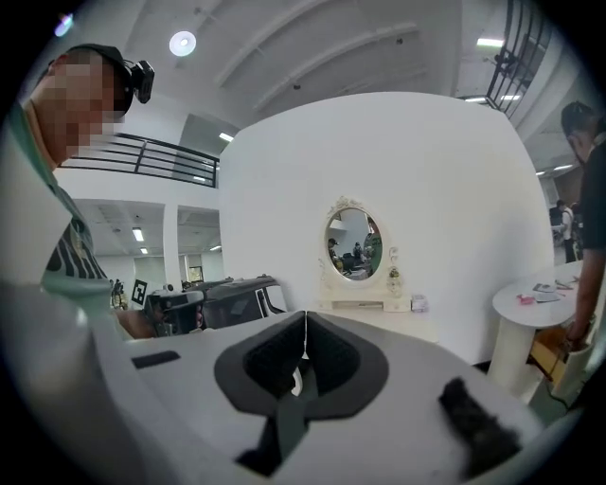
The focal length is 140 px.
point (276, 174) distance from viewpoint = 1.583m
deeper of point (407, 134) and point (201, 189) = point (201, 189)
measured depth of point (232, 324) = 0.858m
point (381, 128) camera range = 0.909m
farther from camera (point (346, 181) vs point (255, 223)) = point (255, 223)
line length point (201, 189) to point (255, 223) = 1.619m
